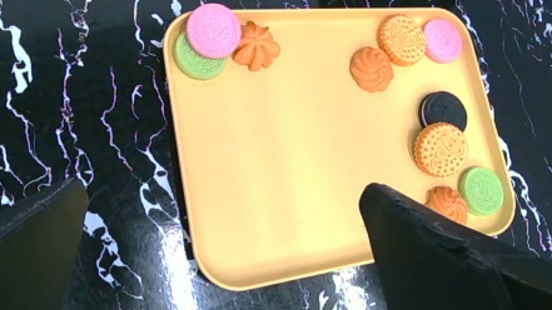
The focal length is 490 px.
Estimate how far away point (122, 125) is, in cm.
36.8
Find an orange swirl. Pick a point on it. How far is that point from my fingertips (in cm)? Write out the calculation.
Where the fingertips would meet: pixel (224, 196), depth ≈ 14.9 cm
Orange swirl: pixel (372, 71), depth ≈ 43.0 cm
Forward = object depth − fingertip depth = 43.0 − 14.9 = 28.1 cm
Right of the fingertips ≈ 12.7 cm
Down from the fingertips ≈ -7.4 cm
Total distance = √(forward² + right² + down²) = √(28.1² + 12.7² + (-7.4)²) = 31.7 cm
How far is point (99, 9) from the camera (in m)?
0.385
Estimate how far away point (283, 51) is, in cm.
42.3
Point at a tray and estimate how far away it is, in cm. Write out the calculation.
Location: (283, 144)
Edges: (308, 8), (362, 263)
Span in pixels = √((362 − 308)² + (263 − 8)²) = 261 px
Real span ≈ 22.2 cm
Distance from the camera = focal length × real span ÷ span in pixels = 490 × 22.2 ÷ 261 = 41.7 cm
